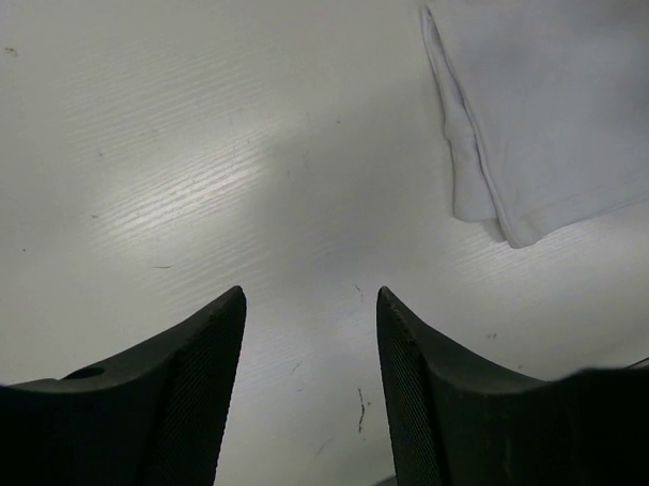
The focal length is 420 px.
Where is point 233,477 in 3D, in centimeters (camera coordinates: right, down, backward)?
(-7.4, 19.2, -33.8)

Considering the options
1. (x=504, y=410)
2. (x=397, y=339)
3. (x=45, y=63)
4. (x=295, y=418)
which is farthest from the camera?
(x=295, y=418)

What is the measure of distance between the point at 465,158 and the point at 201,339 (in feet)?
0.865

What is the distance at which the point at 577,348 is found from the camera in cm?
35.4

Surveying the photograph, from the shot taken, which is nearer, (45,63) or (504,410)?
(504,410)

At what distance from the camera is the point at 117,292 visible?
0.988ft

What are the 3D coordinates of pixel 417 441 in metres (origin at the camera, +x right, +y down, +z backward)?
(0.018, 0.038, -0.079)

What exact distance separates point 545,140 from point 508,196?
49mm

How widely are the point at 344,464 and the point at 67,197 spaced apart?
0.973ft

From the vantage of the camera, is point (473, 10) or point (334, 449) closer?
point (473, 10)

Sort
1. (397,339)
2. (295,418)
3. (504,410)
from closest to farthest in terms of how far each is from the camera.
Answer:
(504,410) → (397,339) → (295,418)

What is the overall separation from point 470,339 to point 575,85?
0.680 ft

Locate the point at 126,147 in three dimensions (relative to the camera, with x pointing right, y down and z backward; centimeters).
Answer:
(-13.5, -6.5, -28.5)

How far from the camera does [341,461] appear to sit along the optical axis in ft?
1.139

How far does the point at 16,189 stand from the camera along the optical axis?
0.282 meters

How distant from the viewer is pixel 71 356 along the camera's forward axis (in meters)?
0.306

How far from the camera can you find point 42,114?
0.903 ft

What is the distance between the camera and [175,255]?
301 mm

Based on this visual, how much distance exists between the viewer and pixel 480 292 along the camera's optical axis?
334mm

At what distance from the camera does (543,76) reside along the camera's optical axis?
0.302 metres

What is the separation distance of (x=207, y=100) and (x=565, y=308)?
12.72 inches

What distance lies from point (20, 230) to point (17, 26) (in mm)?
131

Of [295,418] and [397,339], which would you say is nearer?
[397,339]
